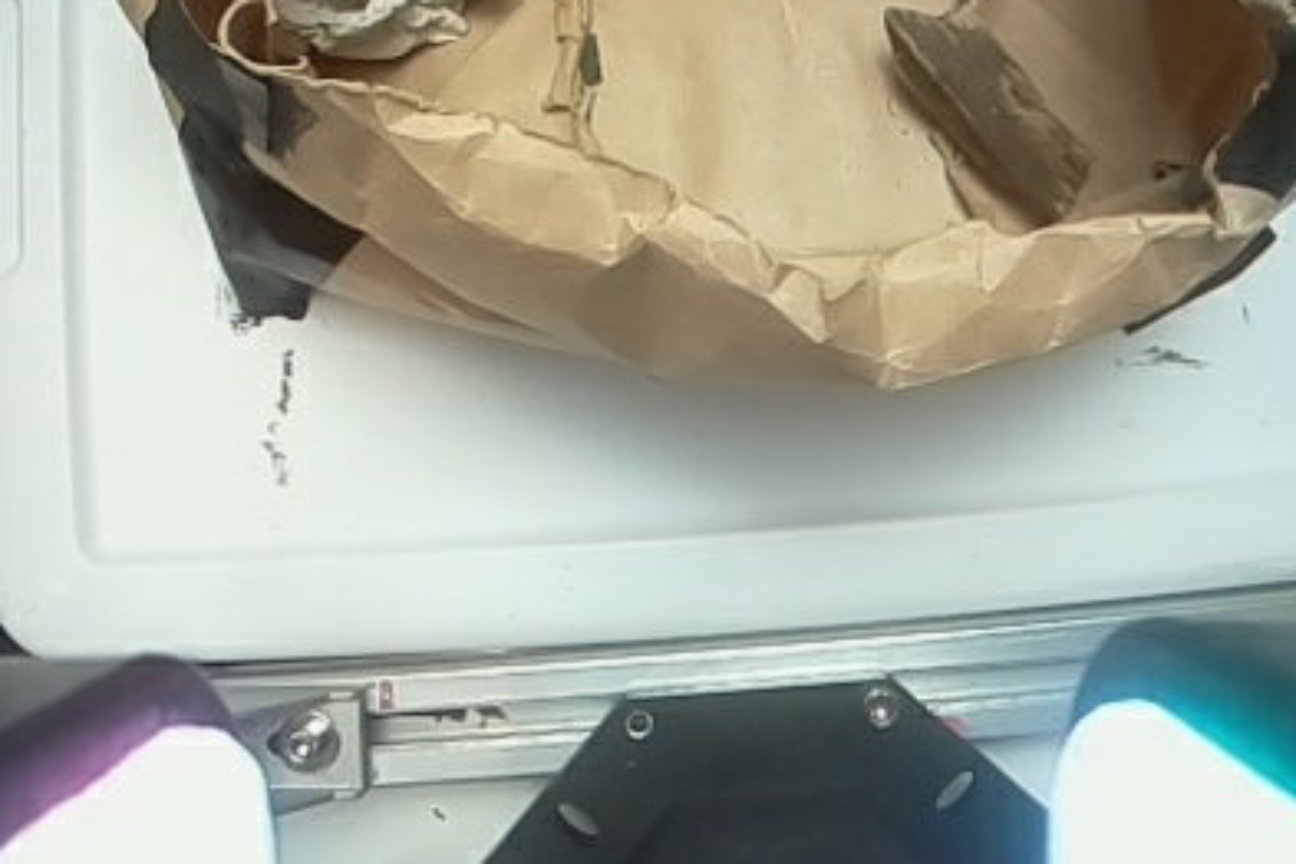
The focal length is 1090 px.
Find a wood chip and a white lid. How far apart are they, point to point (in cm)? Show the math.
Wood chip: at (990, 117), depth ≈ 27.3 cm
White lid: at (717, 456), depth ≈ 29.9 cm
Gap across the image ≈ 11.1 cm
Depth gap = 29.9 - 27.3 = 2.6 cm
Total distance = √(gap across the image² + depth gap²) = √(11.1² + 2.6²) = 11.4 cm
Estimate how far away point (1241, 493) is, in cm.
29.6
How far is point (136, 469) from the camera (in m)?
0.301
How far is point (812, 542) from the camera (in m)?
0.296
